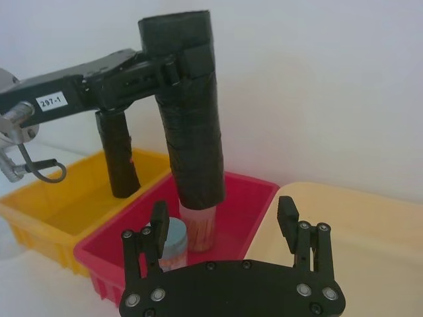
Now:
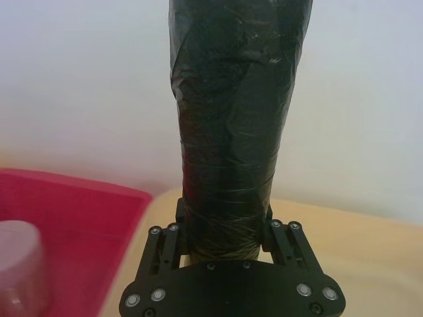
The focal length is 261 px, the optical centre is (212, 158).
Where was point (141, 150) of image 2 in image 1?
[269, 156]
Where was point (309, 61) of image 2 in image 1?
[406, 85]
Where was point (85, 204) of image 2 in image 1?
[232, 190]
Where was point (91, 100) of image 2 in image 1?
[239, 122]
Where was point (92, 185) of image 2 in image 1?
[238, 177]
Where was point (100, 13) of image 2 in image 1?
[251, 68]
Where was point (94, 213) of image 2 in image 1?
[237, 197]
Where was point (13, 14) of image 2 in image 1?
hidden
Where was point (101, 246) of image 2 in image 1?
[240, 220]
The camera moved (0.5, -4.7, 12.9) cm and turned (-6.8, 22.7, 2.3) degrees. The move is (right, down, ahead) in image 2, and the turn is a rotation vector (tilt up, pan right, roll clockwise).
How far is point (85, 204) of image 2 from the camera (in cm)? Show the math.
Match in image 1: (232, 190)
Lens distortion: small
With the camera's turn undone = (232, 190) rotated by (6.8, -22.7, -2.3) degrees = (126, 161)
Parallax in y = 161 − 204 = -43 px
Pixels from centre = 161 − 158 = 3 px
Depth = (focal length × move down − pixels from centre × move ahead) / parallax = (261 × (-4.7) − 3 × 12.9) / (-43) = (-1226.7 − 38.7) / (-43) = -1265.4 / (-43) = 29.4 cm
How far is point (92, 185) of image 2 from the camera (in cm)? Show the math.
Match in image 1: (238, 177)
Lens distortion: small
With the camera's turn undone = (238, 177) rotated by (6.8, -22.7, -2.3) degrees = (132, 147)
Parallax in x = 132 − 92 = 40 px
Pixels from centre = 132 − 212 = -80 px
Depth = (focal length × move right − pixels from centre × move ahead) / parallax = (261 × 0.5 − (-80) × 12.9) / 40 = (130.5 − (-1032)) / 40 = 1162.5 / 40 = 29.1 cm
